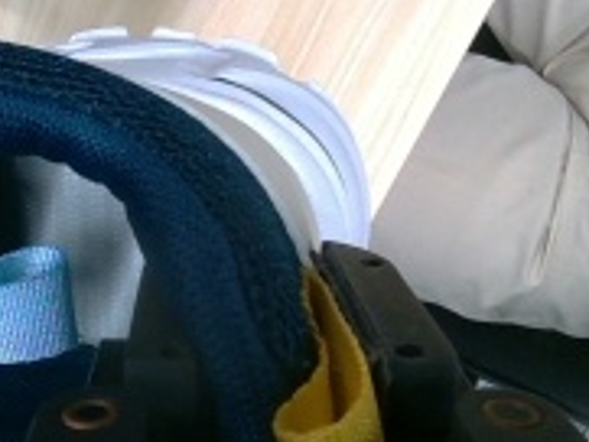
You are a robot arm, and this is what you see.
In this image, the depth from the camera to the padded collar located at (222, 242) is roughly 8.4 centimetres.
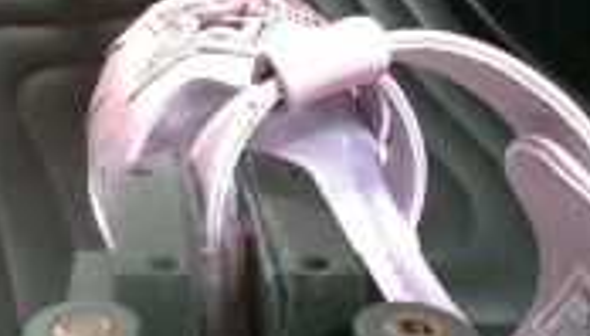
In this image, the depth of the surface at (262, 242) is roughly 8.7 centimetres.
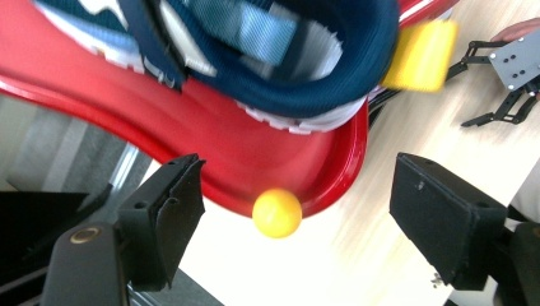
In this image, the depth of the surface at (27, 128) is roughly 157.5 centimetres.
